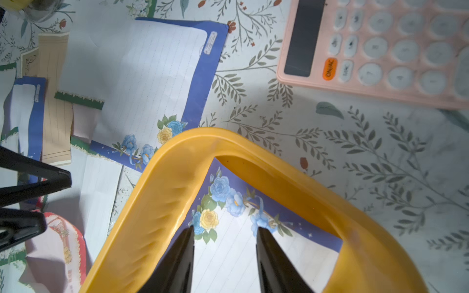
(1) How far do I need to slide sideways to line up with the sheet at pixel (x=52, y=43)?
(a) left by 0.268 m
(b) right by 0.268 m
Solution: (a) left by 0.268 m
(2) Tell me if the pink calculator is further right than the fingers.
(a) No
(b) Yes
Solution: (b) Yes
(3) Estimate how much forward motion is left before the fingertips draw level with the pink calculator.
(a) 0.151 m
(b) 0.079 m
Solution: (b) 0.079 m
